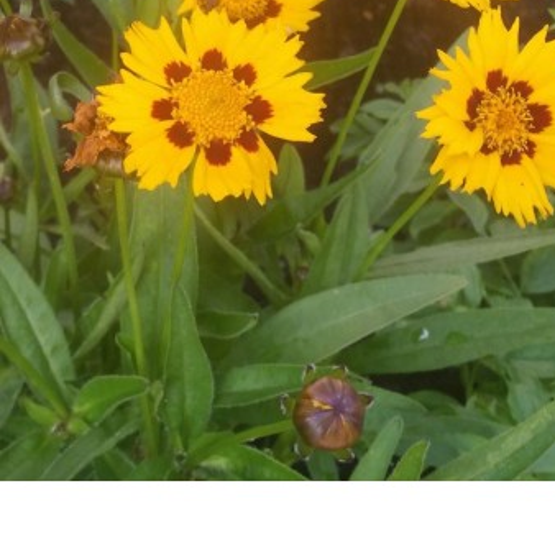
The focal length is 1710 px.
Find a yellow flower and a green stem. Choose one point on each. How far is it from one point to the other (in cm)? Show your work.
Yellow flower: pixel (209, 104), depth ≈ 37.6 cm
Green stem: pixel (135, 312), depth ≈ 40.1 cm
Difference across the image ≈ 5.2 cm
Depth difference = 40.1 - 37.6 = 2.5 cm
Total distance = sqrt(difference across the image^2 + depth difference^2) = sqrt(5.2^2 + 2.5^2) = 5.8 cm
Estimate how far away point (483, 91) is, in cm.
39.1
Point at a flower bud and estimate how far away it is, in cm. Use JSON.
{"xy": [330, 414], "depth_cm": 35.4}
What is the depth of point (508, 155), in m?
0.392
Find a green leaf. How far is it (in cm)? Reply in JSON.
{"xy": [467, 339], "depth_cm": 45.1}
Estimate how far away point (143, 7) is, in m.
0.501
